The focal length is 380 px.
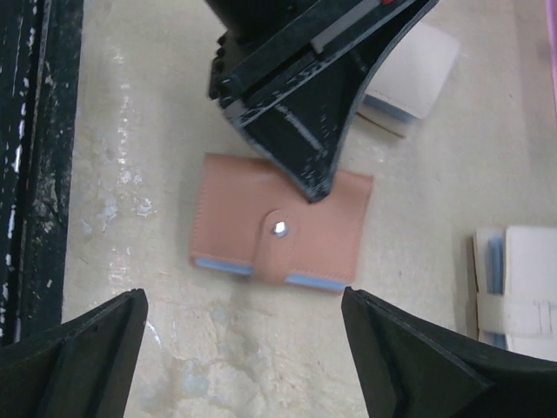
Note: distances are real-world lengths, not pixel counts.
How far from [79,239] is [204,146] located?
0.107m

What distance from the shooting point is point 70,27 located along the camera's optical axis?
0.890 feet

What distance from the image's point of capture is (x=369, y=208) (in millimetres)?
265

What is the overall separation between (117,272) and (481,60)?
0.995 feet

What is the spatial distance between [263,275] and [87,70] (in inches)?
7.76

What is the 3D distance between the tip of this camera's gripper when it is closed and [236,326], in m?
0.108

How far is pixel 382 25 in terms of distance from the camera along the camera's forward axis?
0.161 meters

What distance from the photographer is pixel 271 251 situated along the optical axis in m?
0.226

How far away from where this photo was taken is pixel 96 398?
94 millimetres

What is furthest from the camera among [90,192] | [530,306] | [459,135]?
[459,135]

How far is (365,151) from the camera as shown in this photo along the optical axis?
27.2 centimetres

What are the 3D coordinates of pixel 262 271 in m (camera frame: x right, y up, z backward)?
(-0.010, -0.037, -0.227)

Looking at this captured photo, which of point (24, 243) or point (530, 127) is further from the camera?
point (530, 127)

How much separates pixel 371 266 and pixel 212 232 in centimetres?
10.9

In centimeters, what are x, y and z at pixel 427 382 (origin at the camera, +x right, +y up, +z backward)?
(3.1, -3.7, -8.1)

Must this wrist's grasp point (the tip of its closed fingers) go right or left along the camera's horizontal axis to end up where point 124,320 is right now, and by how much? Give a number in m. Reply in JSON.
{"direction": "left", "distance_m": 0.036}

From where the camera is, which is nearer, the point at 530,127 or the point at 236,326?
the point at 236,326

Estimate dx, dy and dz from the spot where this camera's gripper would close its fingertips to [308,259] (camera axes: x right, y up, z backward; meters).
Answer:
(0.031, 0.008, -0.084)

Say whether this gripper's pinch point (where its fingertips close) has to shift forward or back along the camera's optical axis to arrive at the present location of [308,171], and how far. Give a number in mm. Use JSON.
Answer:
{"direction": "forward", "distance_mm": 70}

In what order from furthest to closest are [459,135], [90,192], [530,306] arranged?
[459,135], [90,192], [530,306]

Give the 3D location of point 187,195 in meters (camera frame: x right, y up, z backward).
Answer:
(-0.063, 0.009, -0.257)

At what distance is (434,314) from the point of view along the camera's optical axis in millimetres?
256

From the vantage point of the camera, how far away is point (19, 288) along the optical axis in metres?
0.239

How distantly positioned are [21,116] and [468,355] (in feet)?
0.978

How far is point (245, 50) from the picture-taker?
0.154m

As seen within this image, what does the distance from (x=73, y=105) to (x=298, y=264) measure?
0.196 m
